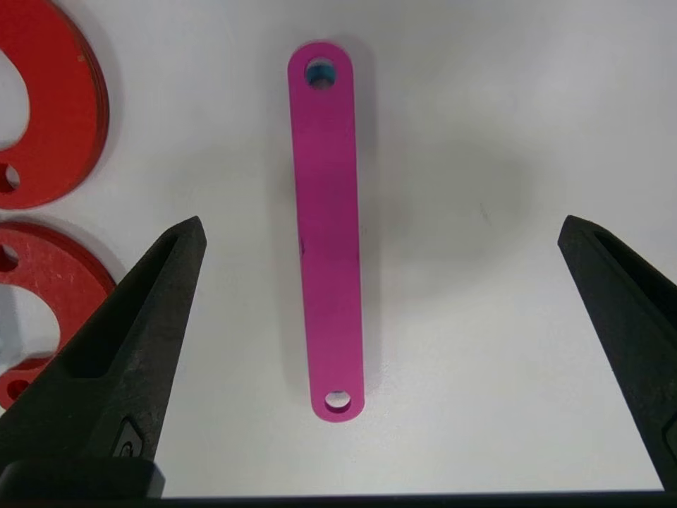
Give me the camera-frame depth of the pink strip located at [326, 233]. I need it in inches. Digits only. 6
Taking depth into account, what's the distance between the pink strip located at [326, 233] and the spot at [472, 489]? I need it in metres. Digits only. 0.13
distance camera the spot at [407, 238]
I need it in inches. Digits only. 6
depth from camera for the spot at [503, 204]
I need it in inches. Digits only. 6
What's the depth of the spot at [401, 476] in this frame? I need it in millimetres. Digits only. 190
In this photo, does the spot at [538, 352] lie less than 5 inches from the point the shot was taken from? no
